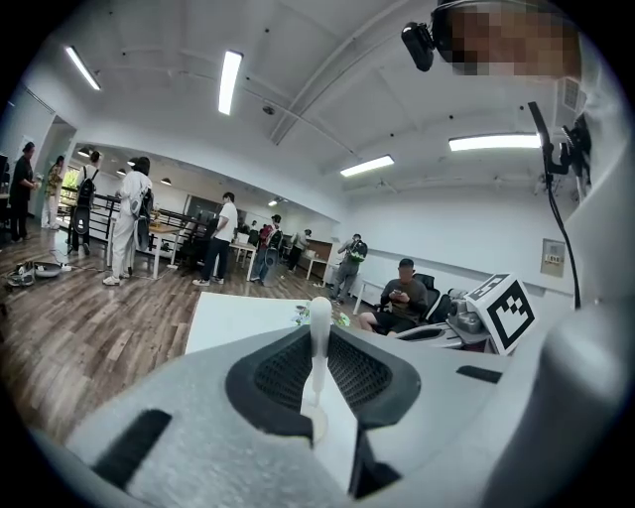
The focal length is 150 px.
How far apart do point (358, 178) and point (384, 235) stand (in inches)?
70.98

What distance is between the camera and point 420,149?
214.2cm

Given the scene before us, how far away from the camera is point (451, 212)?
7.757 feet

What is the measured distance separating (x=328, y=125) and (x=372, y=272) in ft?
11.430

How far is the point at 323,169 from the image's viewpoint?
4.062m

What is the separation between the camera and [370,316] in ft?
5.248

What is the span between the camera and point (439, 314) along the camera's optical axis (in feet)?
6.614

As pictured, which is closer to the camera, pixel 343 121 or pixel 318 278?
pixel 343 121

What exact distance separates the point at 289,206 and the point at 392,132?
4.500 metres

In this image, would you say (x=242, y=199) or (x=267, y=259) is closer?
(x=267, y=259)

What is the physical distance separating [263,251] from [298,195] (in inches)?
71.86

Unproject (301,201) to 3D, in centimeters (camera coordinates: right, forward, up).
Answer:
(-47.5, 399.1, 143.7)

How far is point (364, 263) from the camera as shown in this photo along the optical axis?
395.6 centimetres

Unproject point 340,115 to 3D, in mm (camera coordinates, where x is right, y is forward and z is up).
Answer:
(404, 2116, 2498)

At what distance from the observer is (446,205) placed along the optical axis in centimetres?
245.5

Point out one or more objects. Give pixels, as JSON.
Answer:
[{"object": "white toothbrush", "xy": [318, 337]}]

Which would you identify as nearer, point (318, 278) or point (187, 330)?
point (187, 330)

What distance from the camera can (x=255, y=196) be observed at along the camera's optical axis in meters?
5.083
